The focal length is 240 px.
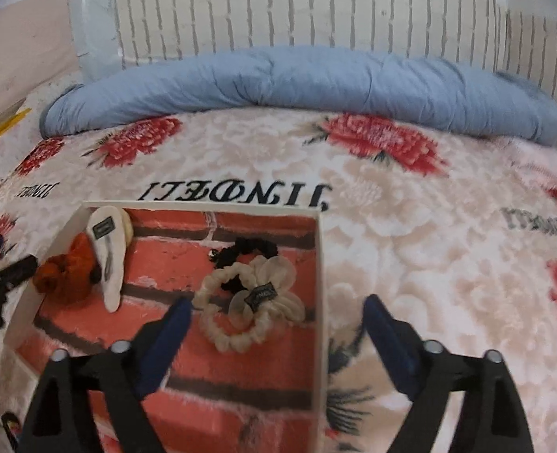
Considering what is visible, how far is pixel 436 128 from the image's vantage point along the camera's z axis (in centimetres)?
50.7

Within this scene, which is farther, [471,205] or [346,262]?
[471,205]

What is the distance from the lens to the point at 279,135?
0.448 meters

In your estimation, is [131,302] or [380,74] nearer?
[131,302]

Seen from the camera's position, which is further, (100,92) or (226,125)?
(100,92)

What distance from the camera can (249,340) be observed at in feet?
0.534

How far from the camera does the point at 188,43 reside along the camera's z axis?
772mm

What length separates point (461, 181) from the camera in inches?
13.33

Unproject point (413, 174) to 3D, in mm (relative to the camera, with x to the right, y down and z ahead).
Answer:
(216, -83, 341)

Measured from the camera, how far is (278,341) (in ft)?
0.595

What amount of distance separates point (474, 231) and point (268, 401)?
1.044 ft

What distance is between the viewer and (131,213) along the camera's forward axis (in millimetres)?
272

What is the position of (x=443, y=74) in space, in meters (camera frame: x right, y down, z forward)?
(0.462, -0.427, 0.462)

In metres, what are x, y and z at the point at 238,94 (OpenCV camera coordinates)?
(-0.101, -0.336, 0.551)

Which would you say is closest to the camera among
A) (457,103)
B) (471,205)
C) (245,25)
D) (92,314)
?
(92,314)

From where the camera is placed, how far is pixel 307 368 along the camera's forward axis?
16.4 centimetres

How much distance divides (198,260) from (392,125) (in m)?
0.518

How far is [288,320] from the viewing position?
193 mm

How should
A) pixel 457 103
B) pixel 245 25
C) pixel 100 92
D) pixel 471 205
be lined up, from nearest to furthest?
pixel 471 205 < pixel 457 103 < pixel 100 92 < pixel 245 25

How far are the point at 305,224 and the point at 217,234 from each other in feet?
0.318

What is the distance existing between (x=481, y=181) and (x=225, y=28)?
1.020 metres

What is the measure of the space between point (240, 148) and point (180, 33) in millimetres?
844

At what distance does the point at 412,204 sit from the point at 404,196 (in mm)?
17
